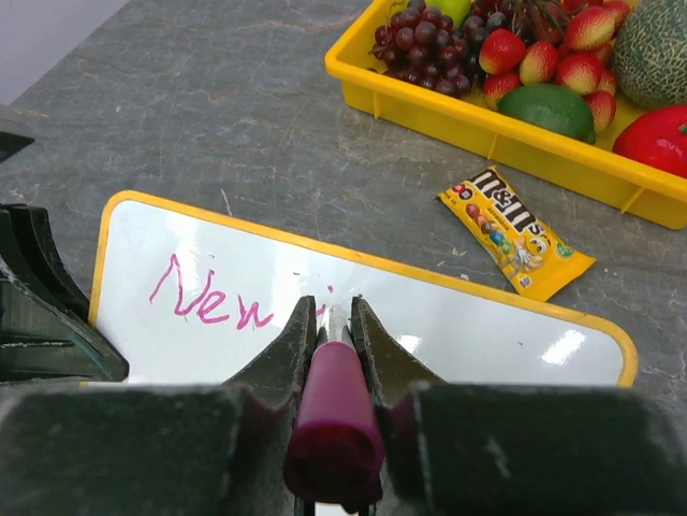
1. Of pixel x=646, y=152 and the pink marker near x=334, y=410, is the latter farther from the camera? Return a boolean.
False
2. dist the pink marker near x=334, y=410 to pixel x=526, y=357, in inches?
6.5 inches
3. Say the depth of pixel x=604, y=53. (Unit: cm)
40.0 centimeters
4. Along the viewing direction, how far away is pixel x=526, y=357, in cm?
20.3 centimeters
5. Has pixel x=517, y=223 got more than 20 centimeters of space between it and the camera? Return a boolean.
True
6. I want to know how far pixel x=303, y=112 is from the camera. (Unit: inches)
18.5 inches
